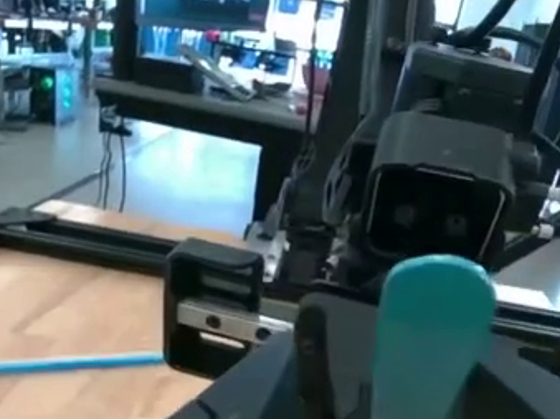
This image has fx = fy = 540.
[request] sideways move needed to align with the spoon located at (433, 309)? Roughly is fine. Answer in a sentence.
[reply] I'd say 9 mm right.
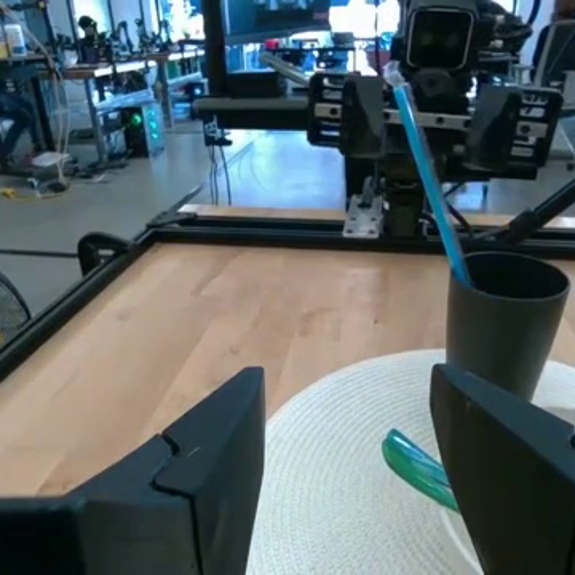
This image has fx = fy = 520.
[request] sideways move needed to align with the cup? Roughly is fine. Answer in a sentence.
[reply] I'd say 122 mm right.
